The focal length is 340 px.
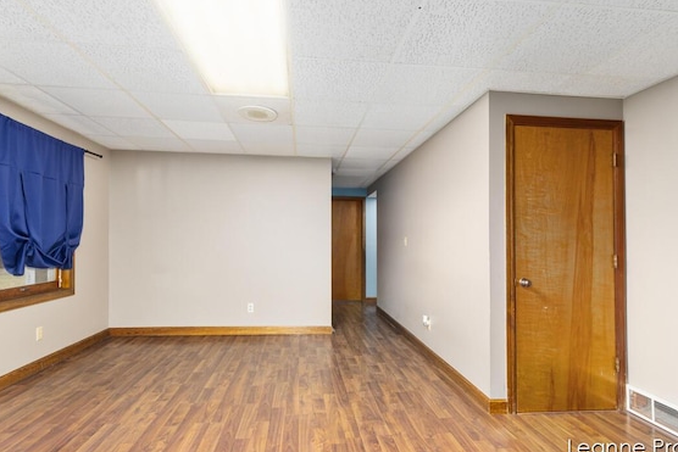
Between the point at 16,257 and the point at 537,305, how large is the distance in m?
4.05

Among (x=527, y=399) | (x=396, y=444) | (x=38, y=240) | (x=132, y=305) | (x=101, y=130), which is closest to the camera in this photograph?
(x=396, y=444)

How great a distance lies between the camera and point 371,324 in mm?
4883

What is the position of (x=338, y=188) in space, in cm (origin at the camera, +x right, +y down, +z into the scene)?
(-2, -74, 672)

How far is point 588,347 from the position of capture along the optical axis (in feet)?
8.08

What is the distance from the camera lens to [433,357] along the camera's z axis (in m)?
3.28

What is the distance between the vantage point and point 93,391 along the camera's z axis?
8.37 ft

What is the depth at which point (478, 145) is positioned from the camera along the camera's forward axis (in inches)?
102

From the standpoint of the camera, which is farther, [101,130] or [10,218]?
[101,130]

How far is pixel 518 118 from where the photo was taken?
2484 mm

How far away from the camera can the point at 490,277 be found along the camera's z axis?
243cm

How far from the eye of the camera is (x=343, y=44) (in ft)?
6.16

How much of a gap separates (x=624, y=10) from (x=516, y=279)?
5.20ft

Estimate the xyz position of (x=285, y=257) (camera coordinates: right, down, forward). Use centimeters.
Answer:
(-70, 42, 438)

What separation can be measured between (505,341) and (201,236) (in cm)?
352

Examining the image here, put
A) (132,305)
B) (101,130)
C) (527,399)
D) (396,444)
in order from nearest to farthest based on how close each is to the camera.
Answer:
(396,444) → (527,399) → (101,130) → (132,305)

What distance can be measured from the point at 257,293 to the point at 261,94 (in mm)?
2586

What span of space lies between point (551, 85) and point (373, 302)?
494 cm

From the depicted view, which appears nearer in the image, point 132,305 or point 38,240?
point 38,240

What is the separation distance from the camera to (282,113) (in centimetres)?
288

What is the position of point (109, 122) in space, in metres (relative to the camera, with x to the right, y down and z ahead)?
(-2.14, -0.96, 3.10)

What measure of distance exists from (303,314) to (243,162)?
2.12 m

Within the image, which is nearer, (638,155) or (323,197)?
(638,155)
